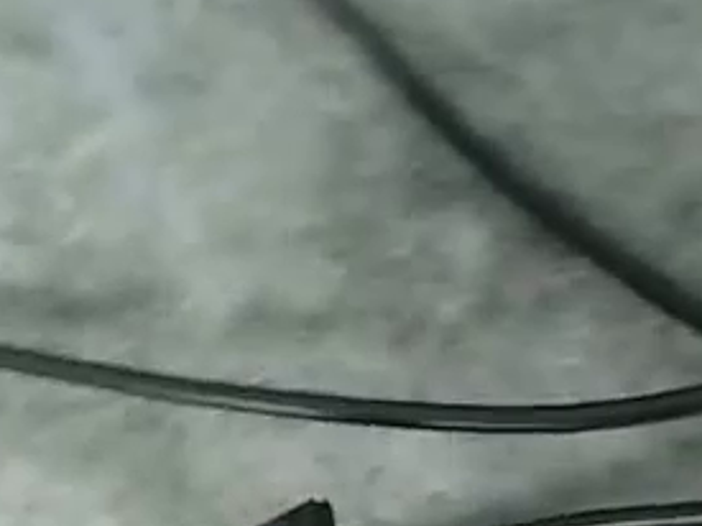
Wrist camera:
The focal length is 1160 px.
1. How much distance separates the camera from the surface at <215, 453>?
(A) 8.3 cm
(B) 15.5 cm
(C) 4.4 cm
B
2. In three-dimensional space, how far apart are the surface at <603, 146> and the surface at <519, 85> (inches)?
0.5 in
